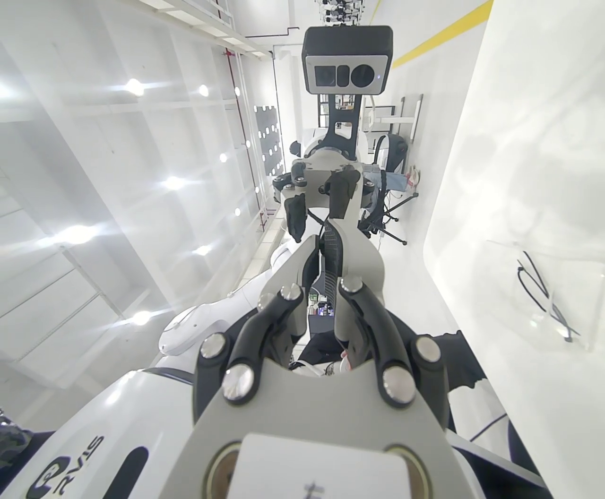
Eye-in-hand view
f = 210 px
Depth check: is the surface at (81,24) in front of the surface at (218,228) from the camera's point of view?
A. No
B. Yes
B.
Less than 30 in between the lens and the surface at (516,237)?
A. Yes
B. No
A.
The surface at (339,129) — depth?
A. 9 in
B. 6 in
A.
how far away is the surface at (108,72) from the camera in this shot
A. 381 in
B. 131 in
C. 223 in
B.
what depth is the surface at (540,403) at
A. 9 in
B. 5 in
A.
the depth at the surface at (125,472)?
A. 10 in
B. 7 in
A.
